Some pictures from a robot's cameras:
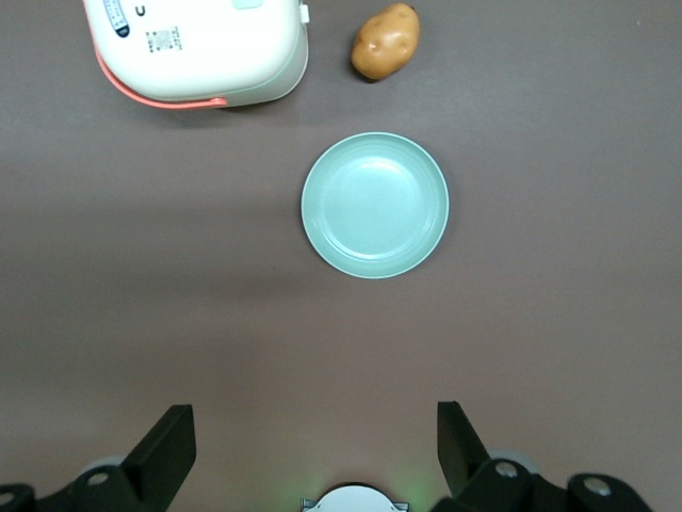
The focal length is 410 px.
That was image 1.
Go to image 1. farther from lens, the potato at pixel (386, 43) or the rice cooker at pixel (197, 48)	The potato
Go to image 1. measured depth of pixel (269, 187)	58 cm
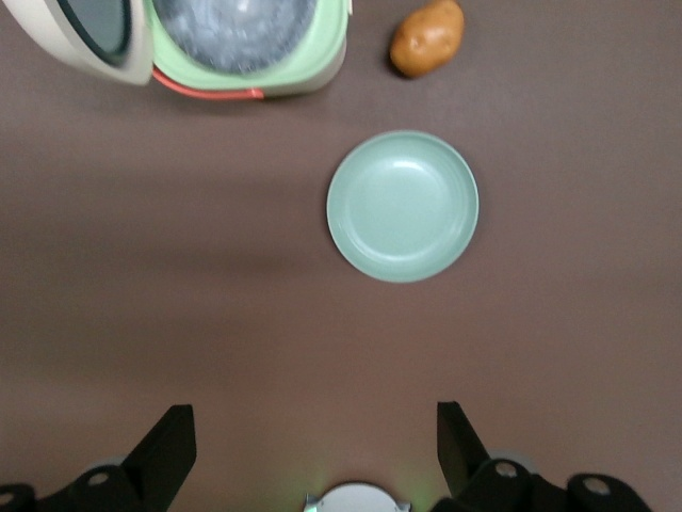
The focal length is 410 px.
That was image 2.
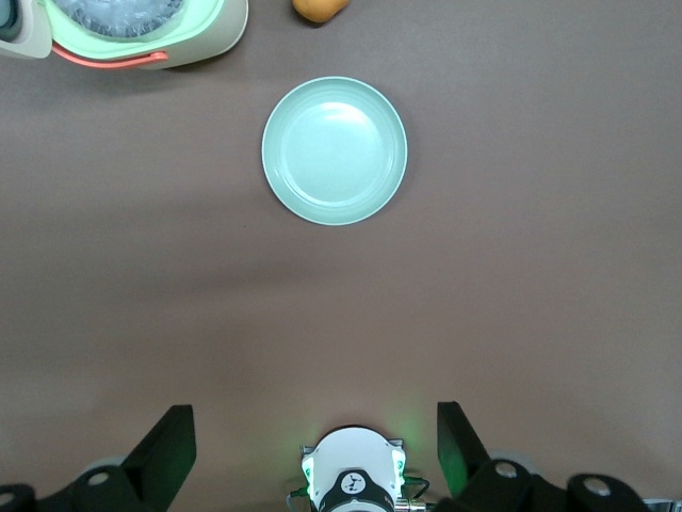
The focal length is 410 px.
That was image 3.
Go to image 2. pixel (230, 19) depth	34 cm
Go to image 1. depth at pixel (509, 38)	53 cm
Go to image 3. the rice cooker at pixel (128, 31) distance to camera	38 cm
